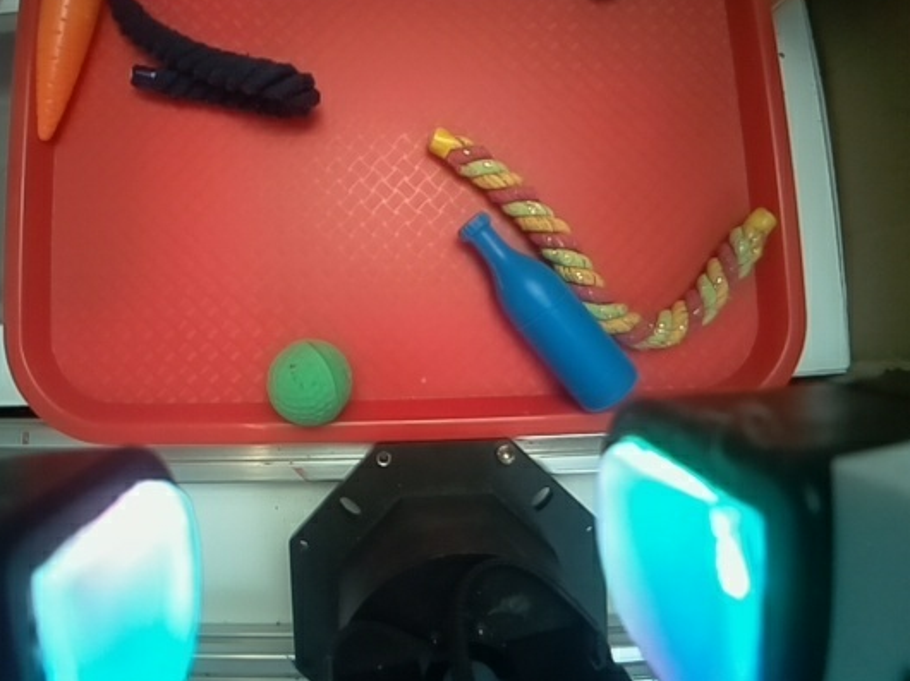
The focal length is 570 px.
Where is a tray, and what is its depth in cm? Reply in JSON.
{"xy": [392, 364], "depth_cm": 29.4}
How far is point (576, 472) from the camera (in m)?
0.291
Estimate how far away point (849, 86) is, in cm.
29.8
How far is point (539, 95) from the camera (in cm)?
30.6
